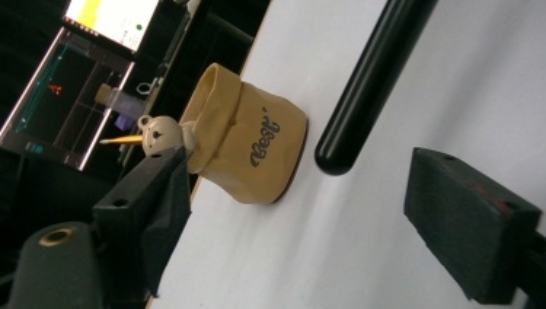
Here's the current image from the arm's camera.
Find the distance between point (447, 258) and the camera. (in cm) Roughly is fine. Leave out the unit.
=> 8
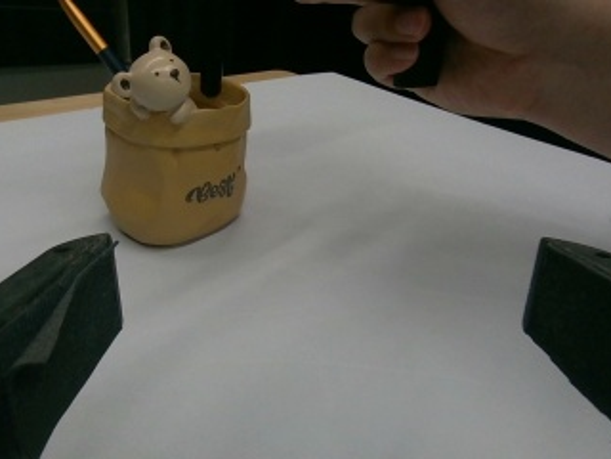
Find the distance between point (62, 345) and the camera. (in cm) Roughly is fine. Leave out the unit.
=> 7
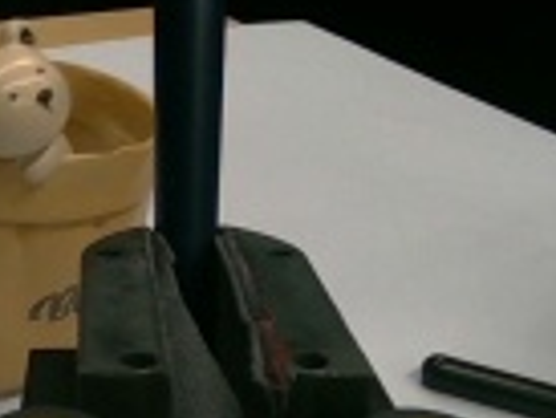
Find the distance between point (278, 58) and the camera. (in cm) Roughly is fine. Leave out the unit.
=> 61
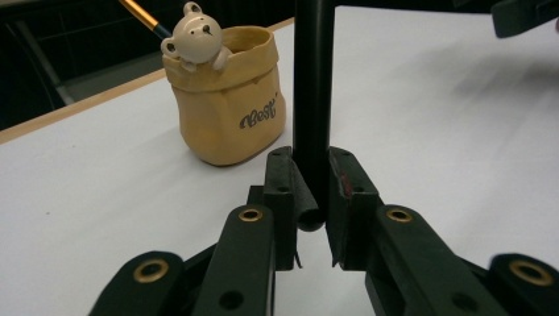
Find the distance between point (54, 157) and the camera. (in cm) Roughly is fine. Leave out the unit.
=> 25
